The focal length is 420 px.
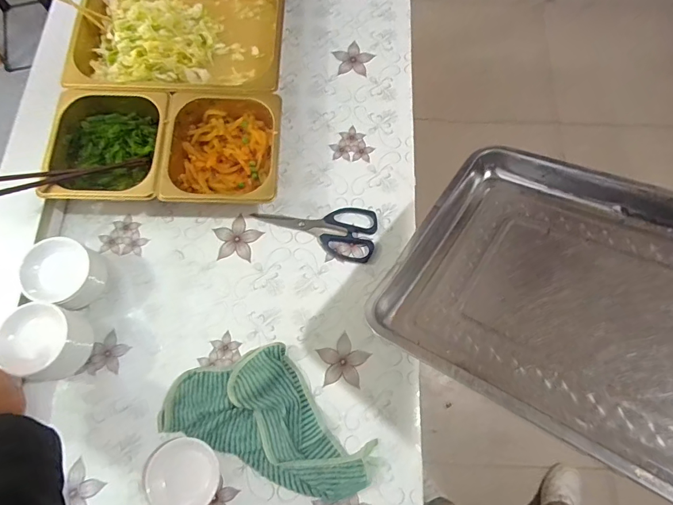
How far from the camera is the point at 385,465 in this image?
0.537m

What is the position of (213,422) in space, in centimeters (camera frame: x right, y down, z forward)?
(-15.7, 21.6, 53.9)

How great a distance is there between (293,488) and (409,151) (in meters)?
0.505

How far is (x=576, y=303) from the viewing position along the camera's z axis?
0.475 m

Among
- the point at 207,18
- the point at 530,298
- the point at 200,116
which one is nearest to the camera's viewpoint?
the point at 530,298

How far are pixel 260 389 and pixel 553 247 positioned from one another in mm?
409

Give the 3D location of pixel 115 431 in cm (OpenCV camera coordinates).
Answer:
(-28.5, 23.1, 54.6)

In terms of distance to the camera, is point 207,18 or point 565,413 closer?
point 565,413

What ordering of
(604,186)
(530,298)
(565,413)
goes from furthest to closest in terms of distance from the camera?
(604,186) > (530,298) > (565,413)

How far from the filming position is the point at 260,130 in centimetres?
64.7

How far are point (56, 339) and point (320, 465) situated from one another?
0.354m

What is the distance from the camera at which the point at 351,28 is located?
0.762 meters

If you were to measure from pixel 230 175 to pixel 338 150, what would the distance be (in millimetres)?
174

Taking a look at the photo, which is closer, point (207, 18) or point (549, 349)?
point (549, 349)

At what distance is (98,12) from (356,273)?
62.1cm

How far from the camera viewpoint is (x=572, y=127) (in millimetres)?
1657

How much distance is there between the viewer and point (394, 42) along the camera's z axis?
2.462 ft

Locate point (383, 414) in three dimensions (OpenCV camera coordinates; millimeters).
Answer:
(61, 212, 552)

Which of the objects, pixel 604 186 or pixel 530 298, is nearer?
pixel 530 298

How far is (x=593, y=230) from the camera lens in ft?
1.714

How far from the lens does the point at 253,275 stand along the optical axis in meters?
0.611

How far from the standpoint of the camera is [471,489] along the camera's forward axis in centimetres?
121.2

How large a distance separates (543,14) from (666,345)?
194.7 centimetres
